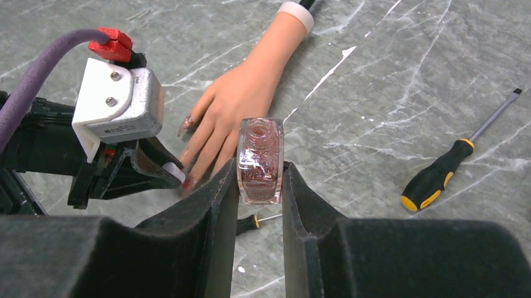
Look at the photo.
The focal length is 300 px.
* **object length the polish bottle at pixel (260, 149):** 4 centimetres.
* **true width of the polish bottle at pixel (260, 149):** 2 centimetres.
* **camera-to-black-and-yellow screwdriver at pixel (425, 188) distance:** 31 centimetres.
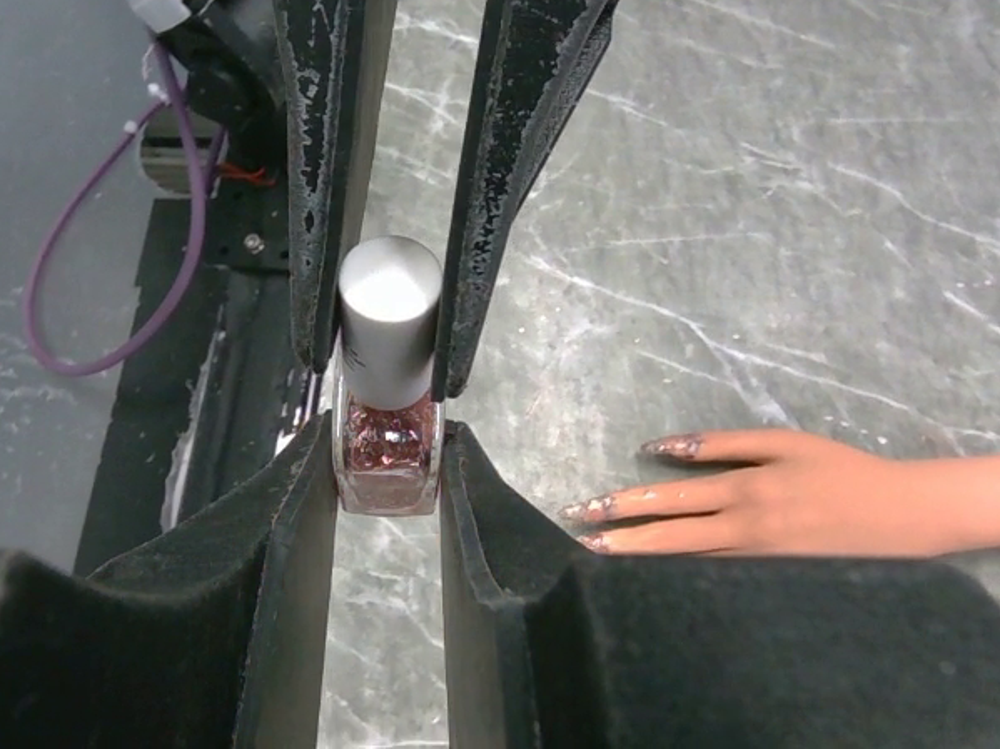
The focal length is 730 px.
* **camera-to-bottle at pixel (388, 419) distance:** 13 centimetres.
